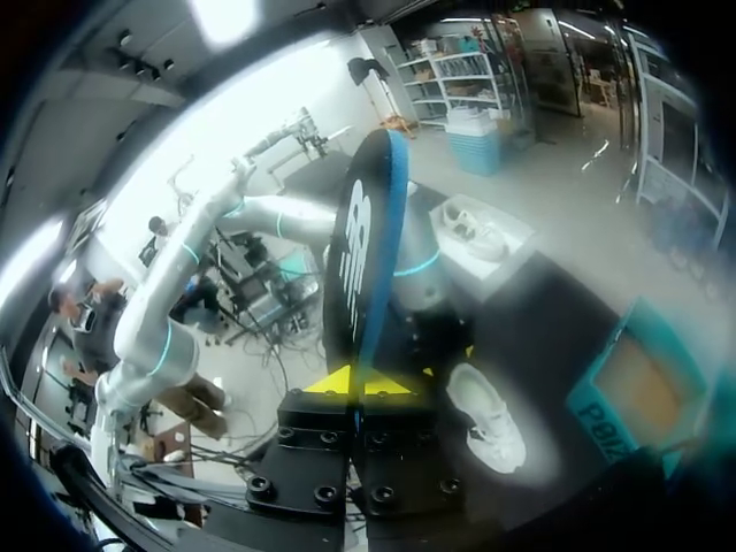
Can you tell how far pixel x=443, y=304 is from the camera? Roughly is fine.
Maybe 38 cm.
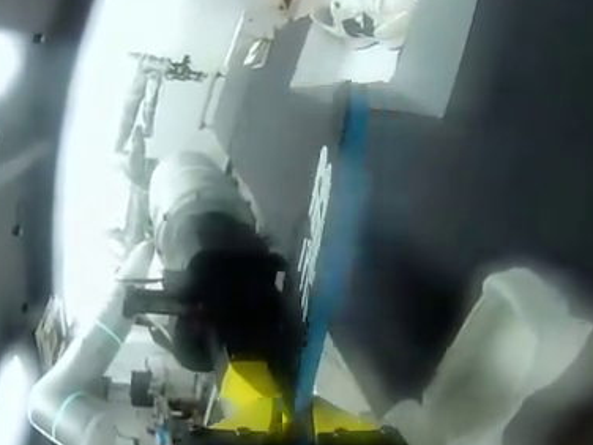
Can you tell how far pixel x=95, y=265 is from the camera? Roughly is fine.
Maybe 424 cm.
